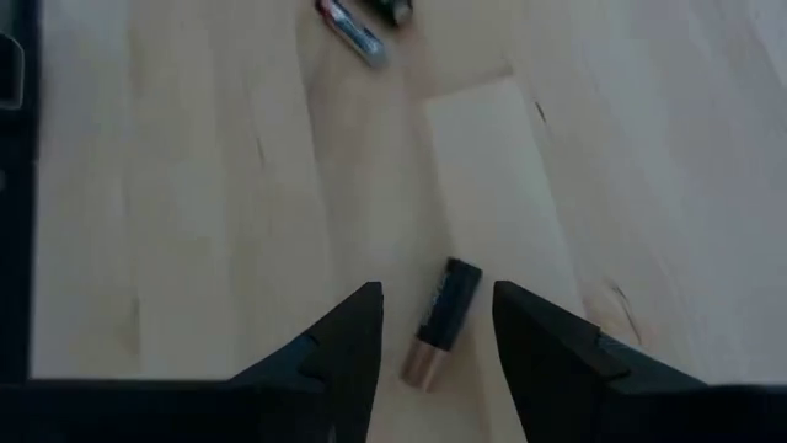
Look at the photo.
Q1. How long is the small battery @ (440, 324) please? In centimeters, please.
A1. 4.9 cm

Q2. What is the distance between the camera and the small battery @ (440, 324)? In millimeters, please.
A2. 144 mm

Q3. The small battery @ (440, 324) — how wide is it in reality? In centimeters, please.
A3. 1.4 cm

